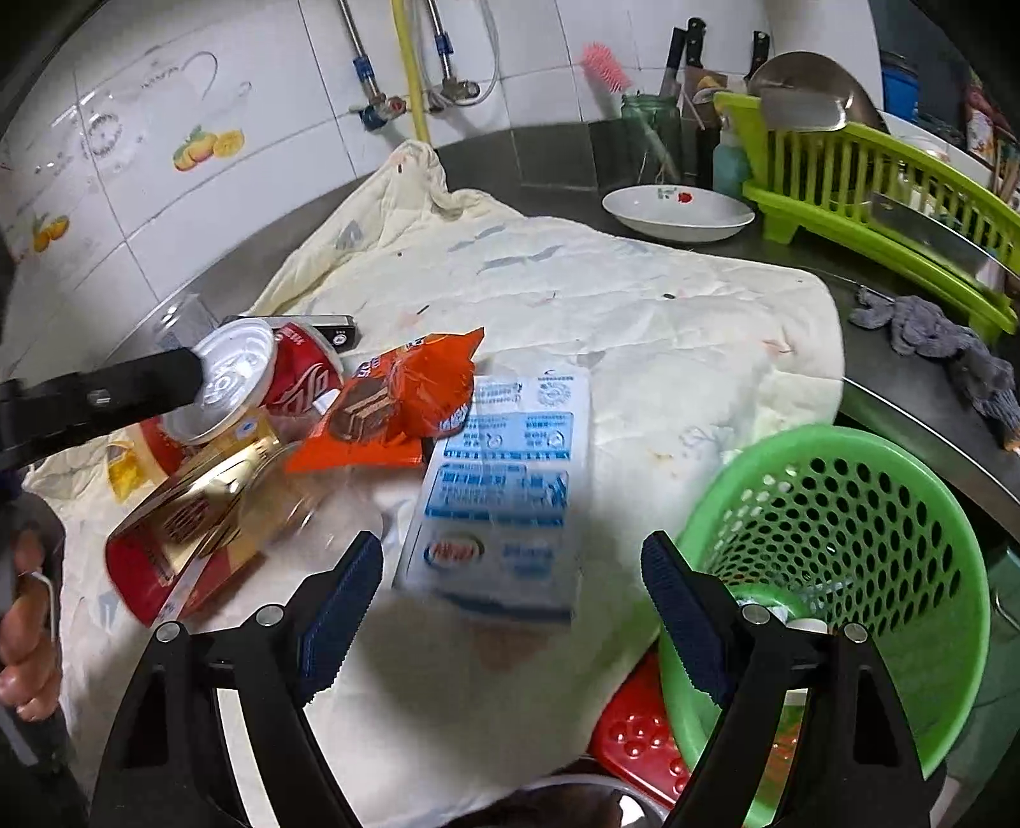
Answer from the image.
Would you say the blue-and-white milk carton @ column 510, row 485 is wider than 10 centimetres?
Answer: No.
